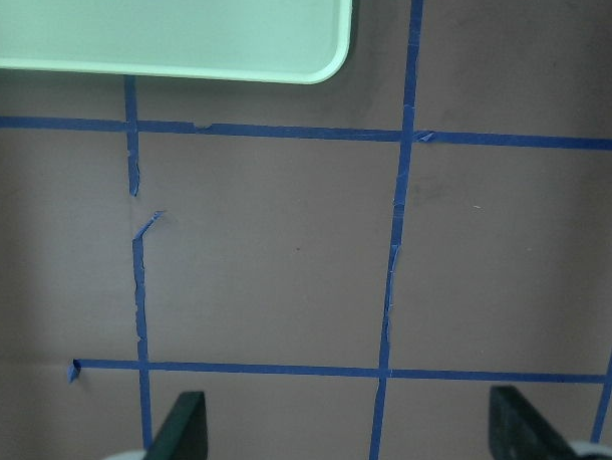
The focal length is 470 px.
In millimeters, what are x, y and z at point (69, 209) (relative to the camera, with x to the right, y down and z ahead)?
(-219, -19, 433)

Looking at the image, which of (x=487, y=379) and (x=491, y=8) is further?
(x=487, y=379)

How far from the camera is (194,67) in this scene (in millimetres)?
397

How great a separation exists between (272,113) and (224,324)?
0.211 m

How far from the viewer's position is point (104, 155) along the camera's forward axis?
420mm

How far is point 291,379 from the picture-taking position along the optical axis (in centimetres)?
48.3

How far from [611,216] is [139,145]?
444mm

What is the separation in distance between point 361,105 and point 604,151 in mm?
228

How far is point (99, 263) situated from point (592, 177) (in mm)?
471

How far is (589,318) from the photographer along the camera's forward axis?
0.468 metres

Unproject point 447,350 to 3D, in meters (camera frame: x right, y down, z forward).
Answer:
(0.146, 0.123, 0.476)

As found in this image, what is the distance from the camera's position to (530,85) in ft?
1.337

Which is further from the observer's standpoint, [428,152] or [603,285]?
[603,285]

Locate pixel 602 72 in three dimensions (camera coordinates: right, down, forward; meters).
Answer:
(0.260, -0.138, 0.405)

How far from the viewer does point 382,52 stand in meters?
0.399

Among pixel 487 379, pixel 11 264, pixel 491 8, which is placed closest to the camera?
pixel 491 8

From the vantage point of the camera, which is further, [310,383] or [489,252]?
[310,383]

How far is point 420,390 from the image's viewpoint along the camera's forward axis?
489 millimetres

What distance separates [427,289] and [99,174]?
328mm

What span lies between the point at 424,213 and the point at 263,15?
225 mm

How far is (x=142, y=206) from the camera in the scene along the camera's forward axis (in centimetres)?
43.3

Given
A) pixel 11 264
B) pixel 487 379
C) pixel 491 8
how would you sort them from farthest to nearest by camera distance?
pixel 487 379, pixel 11 264, pixel 491 8

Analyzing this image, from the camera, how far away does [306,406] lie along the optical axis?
492mm
